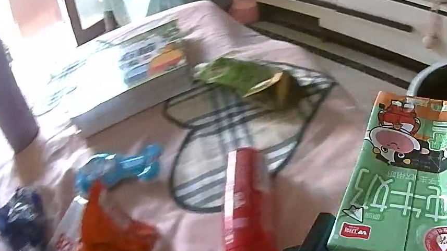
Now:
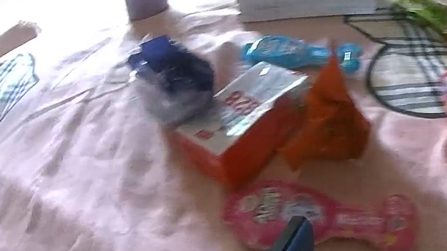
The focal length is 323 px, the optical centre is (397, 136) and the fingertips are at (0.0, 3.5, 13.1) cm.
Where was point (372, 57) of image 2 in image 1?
[178, 148]
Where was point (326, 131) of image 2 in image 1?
out of view
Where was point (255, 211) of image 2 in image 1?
out of view
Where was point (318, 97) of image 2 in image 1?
[84, 246]
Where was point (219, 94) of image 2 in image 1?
[53, 238]
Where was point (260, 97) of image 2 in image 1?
[74, 237]
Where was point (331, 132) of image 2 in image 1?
out of view
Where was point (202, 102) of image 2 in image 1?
out of view
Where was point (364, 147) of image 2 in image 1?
out of view
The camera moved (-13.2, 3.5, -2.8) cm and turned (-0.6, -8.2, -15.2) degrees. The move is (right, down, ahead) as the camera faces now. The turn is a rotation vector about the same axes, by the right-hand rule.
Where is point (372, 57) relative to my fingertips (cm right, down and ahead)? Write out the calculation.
Match in image 1: (178, 148)
Lens distortion: too large to triangulate
Depth by eye ≈ 29.0 cm
Right of the camera ≈ -2.3 cm
Down from the camera ≈ -7.4 cm
From the fingertips = (right, down, depth) − fingertips = (-2.3, -7.4, 29.0) − (0.0, 3.5, 13.1) = (-2.3, -10.9, 15.9) cm
Would the fingertips close on that exact spot? no
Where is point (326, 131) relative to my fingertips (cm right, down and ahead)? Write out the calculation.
Match in image 1: out of view, so can't triangulate
Depth by eye ≈ 17.3 cm
Right of the camera = (x − centre x) × depth ÷ focal length = (326 − 397) × 17.3 ÷ 323 = -3.8 cm
Down from the camera = (y − centre y) × depth ÷ focal length = (131 − 136) × 17.3 ÷ 323 = -0.3 cm
From the fingertips = (right, down, depth) − fingertips = (-3.8, -0.3, 17.3) − (0.0, 3.5, 13.1) = (-3.8, -3.8, 4.2) cm
Would the fingertips close on that exact spot? no
